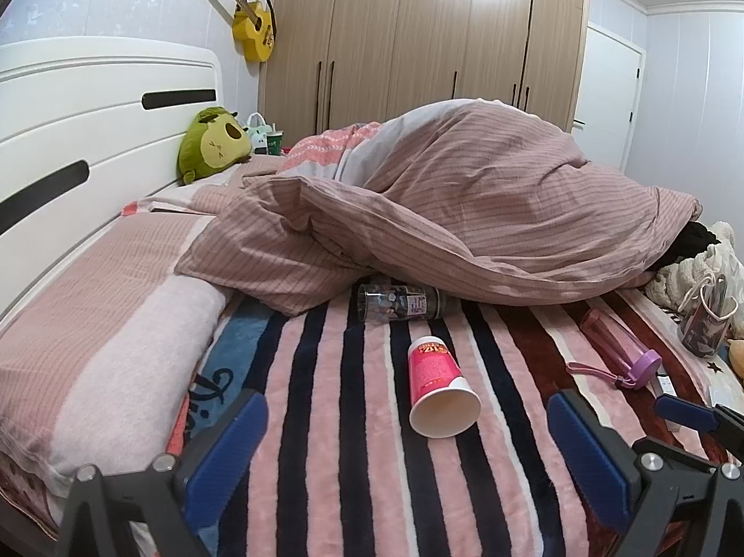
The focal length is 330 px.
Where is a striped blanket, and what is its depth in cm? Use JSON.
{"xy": [356, 469], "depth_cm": 32.1}
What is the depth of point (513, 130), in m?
0.598
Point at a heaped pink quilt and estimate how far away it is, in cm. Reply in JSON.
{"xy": [491, 200], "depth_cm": 58.1}
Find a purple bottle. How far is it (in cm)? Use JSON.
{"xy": [620, 348], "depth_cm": 50.8}
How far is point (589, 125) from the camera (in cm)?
235.1
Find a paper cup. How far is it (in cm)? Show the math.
Position in the image: (439, 386)
Endpoints: (409, 387), (471, 387)
Size in pixels = 471 − 409 = 62 px
True size ≈ 7.1 cm
Depth = focal length × true size / size in pixels = 330 × 7.1 / 62 = 37.8 cm
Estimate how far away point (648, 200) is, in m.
0.674
